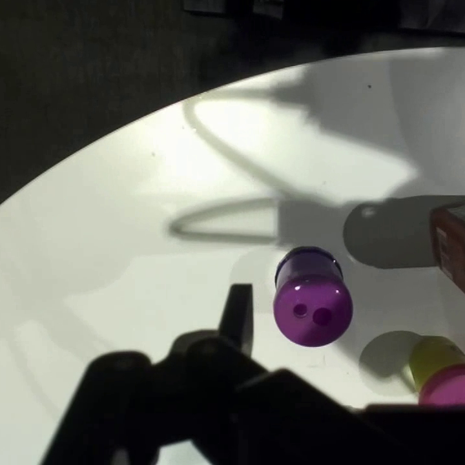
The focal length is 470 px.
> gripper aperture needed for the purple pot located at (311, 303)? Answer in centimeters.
4.1 centimeters, roughly.
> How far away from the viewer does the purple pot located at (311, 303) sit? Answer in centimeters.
Close to 25.0 centimeters.
